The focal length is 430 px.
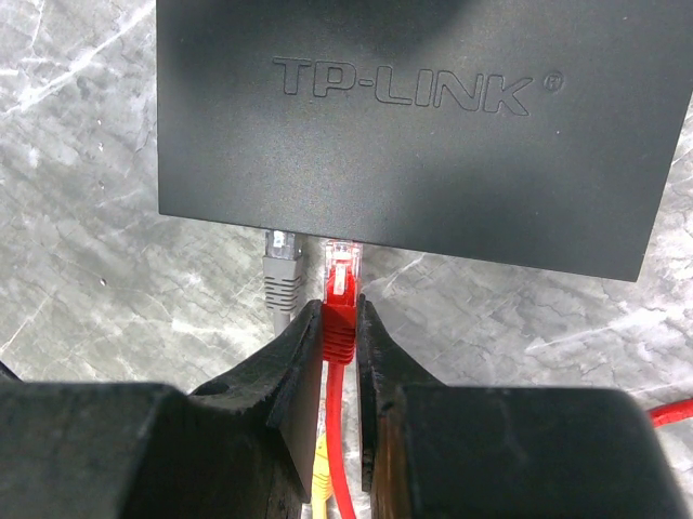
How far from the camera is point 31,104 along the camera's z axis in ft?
0.58

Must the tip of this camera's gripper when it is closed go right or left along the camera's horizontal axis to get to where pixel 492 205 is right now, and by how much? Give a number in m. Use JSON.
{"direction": "right", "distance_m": 0.047}

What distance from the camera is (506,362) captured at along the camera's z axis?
166 mm

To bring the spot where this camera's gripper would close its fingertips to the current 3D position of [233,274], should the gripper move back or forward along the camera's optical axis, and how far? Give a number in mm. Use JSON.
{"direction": "forward", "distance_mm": 30}

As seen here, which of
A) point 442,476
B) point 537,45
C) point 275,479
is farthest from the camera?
point 537,45

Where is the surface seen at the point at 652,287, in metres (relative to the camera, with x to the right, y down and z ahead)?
(0.106, 0.011, 0.150)

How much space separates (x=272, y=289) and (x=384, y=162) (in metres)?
0.06

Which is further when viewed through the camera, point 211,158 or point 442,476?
point 211,158

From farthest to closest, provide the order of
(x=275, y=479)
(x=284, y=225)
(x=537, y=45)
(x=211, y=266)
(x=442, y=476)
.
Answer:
(x=211, y=266)
(x=284, y=225)
(x=537, y=45)
(x=275, y=479)
(x=442, y=476)

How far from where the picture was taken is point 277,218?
0.14 meters

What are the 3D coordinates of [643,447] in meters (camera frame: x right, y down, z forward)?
(0.021, 0.014, 0.031)

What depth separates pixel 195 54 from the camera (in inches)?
5.33

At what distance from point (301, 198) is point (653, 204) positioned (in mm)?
105

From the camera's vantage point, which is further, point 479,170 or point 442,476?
point 479,170

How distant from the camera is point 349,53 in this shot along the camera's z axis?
0.13 meters

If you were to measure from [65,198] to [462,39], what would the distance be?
6.89 inches

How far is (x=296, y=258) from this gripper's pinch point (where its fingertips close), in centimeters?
2.5

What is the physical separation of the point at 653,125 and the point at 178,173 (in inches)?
5.80

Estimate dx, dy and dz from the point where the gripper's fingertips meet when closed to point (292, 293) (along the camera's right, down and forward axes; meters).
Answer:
(-0.018, -0.005, 0.010)

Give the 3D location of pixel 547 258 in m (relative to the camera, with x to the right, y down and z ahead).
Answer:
(0.059, 0.000, 0.130)

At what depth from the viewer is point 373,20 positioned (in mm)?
123

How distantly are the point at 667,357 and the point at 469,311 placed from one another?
73mm

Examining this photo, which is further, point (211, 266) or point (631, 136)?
point (211, 266)

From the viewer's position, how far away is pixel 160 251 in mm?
183

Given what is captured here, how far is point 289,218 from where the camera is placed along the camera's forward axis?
0.465 feet

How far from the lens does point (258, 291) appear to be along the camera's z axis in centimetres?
17.9

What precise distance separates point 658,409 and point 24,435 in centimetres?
19.4
